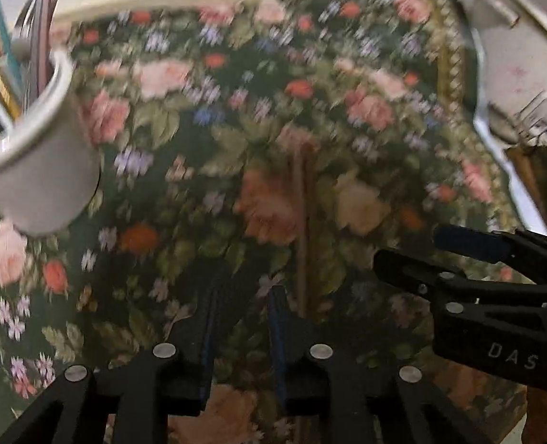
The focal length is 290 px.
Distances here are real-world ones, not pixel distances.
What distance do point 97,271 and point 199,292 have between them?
6.6 centimetres

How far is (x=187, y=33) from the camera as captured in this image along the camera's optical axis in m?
0.27

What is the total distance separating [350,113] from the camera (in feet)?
0.87

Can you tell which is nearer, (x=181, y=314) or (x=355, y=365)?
(x=355, y=365)

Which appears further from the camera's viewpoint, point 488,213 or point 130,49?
point 488,213

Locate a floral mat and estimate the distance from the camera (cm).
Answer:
(195, 152), 20.8 cm

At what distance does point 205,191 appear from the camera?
0.646 ft

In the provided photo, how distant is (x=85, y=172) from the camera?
15.5 cm

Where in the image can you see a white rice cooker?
(530, 57)

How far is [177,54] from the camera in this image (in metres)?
0.25

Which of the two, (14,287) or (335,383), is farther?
(14,287)

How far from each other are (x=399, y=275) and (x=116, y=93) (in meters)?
0.26

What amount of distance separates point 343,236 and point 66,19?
0.37 metres

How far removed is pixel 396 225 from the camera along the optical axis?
219 millimetres

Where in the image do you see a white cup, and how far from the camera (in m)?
(23, 163), 0.097 m

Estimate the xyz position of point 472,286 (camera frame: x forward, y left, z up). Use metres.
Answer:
(0.103, -0.087, -0.027)

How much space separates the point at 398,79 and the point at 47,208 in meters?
0.40

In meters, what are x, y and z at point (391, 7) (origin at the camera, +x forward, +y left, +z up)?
(0.286, -0.164, 0.277)

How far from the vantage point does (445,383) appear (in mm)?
180

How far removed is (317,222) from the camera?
0.21 m
